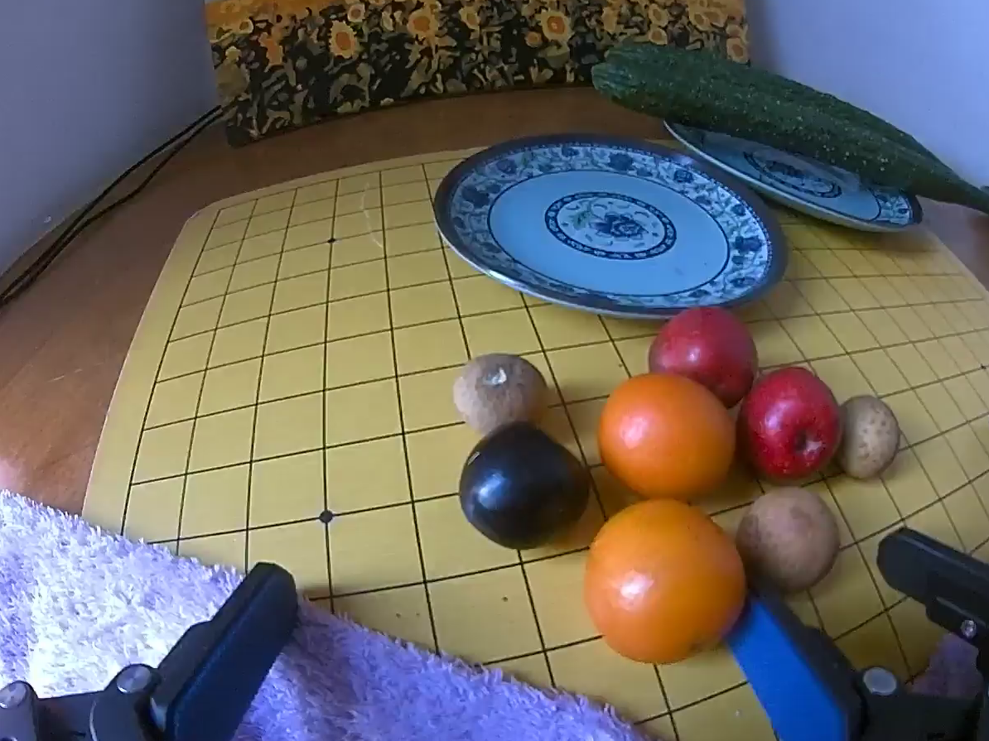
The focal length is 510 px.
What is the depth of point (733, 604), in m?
0.089
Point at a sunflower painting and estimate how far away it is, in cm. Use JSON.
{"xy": [469, 9], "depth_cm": 30.1}
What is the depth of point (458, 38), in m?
0.315
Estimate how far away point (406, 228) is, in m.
0.209
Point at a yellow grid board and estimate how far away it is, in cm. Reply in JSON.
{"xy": [280, 372], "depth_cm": 15.9}
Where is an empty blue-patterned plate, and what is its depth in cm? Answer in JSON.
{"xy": [742, 223], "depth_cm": 20.0}
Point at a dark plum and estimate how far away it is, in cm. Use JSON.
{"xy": [524, 486], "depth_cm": 10.7}
